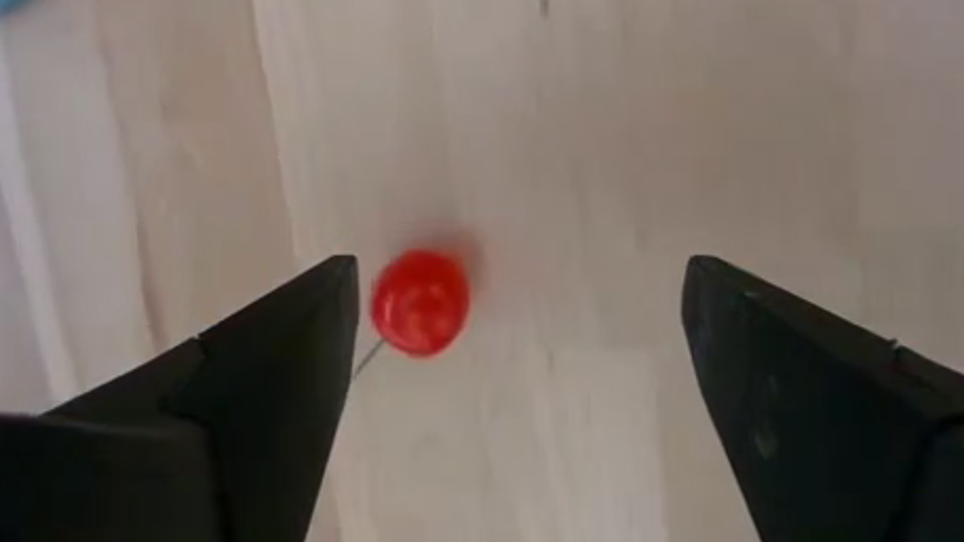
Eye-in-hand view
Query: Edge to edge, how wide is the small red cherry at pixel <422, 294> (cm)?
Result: 2.2 cm
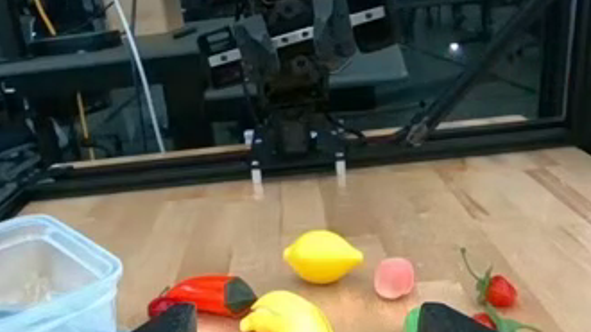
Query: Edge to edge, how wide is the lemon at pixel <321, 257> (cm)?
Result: 4.6 cm
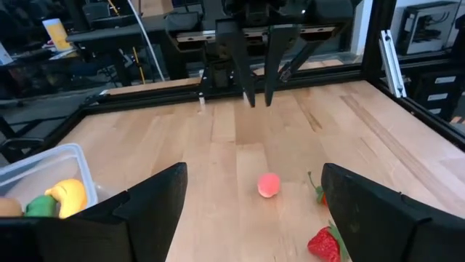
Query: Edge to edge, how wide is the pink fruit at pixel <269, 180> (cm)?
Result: 2.8 cm
